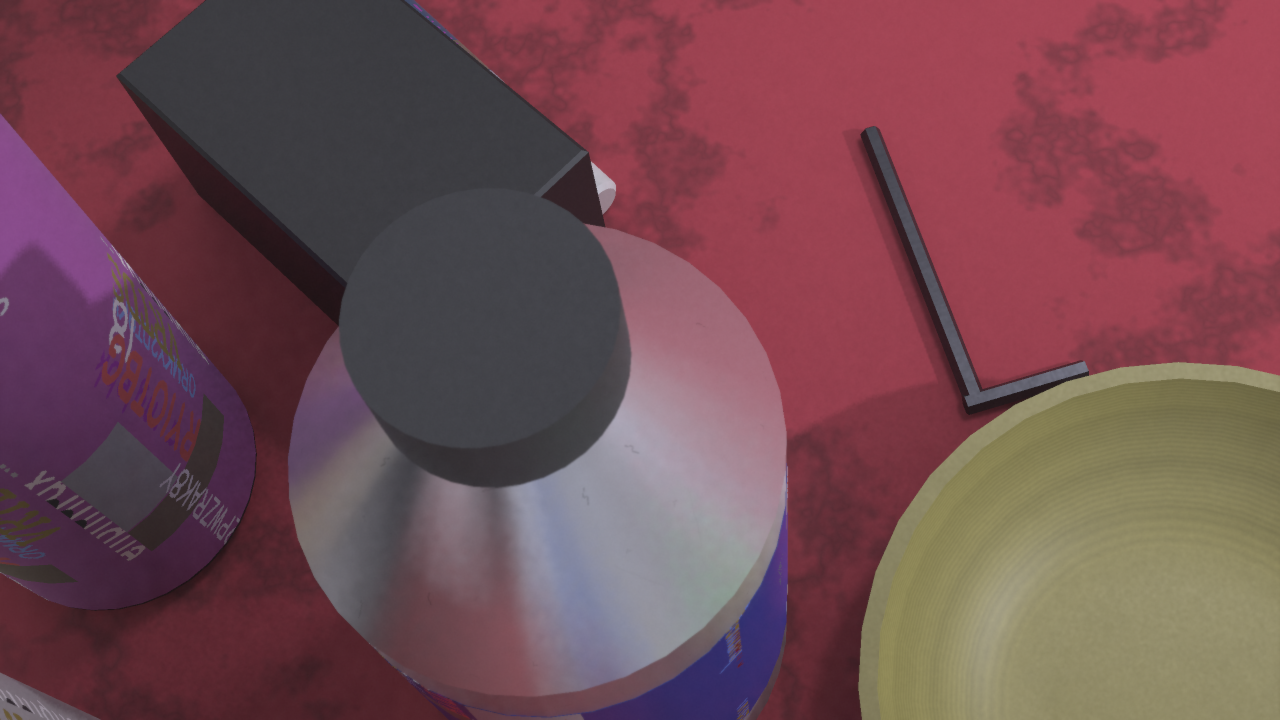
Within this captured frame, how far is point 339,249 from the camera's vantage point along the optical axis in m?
0.278

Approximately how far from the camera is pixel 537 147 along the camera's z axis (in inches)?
11.11

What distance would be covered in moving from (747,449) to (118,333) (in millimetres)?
103

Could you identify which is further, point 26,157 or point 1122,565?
point 1122,565

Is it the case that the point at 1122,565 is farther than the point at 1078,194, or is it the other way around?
the point at 1078,194

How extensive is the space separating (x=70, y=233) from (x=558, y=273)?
92 millimetres

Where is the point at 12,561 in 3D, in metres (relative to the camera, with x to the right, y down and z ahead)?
(-0.104, 0.033, 0.271)

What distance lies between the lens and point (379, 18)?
0.295 m

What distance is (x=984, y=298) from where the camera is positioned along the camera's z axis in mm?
316

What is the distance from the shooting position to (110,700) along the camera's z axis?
300mm

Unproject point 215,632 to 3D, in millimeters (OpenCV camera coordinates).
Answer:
(-78, 50, 303)

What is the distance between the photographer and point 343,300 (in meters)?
0.175

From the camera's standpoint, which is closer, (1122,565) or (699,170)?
(1122,565)

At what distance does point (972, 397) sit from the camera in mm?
304

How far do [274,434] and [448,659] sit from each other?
5.13 inches

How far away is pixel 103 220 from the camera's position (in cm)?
33.9

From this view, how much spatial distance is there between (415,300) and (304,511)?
0.149 feet
